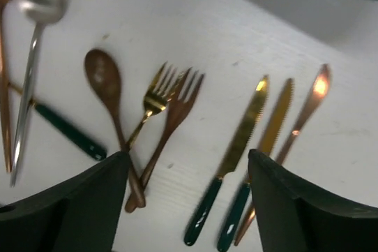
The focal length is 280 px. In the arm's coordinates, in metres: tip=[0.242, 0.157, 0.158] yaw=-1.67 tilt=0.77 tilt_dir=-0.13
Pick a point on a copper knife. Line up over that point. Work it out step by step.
Copper knife: at (304, 108)
Going straight down, the gripper lands at: (188, 126)
Error right in the picture ≈ 0.119 m
Error up in the picture ≈ 0.017 m
Picture right, in the arm's axes = (cos(yaw), sin(yaw)) = (cos(-1.67), sin(-1.67)) = (-0.099, -0.995)
Picture up, in the arm's axes = (-sin(yaw), cos(yaw)) = (0.995, -0.099)
Move = error right * picture right + error up * picture up = 0.119 * (-0.099, -0.995) + 0.017 * (0.995, -0.099) = (0.005, -0.120) m
Goal = tip + move = (0.242, 0.157) + (0.005, -0.120) = (0.247, 0.037) m
Distance to move = sqrt(0.005^2 + (-0.120)^2) = 0.120 m
Lined up before moving (within 0.02 m)? 0.120 >= 0.02, so no
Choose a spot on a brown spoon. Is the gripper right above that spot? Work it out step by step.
Brown spoon: at (106, 84)
Going straight down, the gripper lands at: (188, 126)
Error right in the picture ≈ -0.077 m
Error up in the picture ≈ 0.043 m
Picture right, in the arm's axes = (cos(yaw), sin(yaw)) = (cos(-1.67), sin(-1.67)) = (-0.099, -0.995)
Picture up, in the arm's axes = (-sin(yaw), cos(yaw)) = (0.995, -0.099)
Move = error right * picture right + error up * picture up = -0.077 * (-0.099, -0.995) + 0.043 * (0.995, -0.099) = (0.050, 0.072) m
Goal = tip + move = (0.242, 0.157) + (0.050, 0.072) = (0.292, 0.229) m
Distance to move = sqrt(0.050^2 + 0.072^2) = 0.088 m
Lined up (within 0.02 m)? 0.088 >= 0.02, so no
